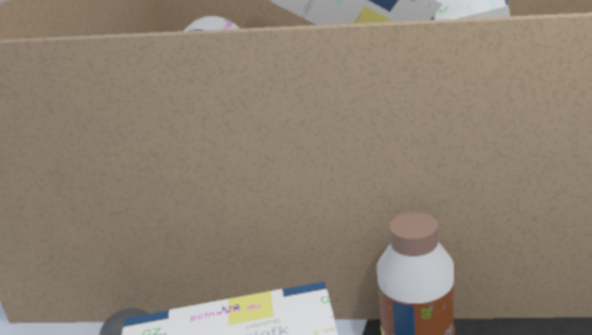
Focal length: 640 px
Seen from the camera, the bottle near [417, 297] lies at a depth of 38.4cm.
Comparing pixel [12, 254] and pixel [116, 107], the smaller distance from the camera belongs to pixel [116, 107].
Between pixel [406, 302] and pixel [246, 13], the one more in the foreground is pixel [406, 302].
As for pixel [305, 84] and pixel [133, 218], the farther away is pixel [133, 218].
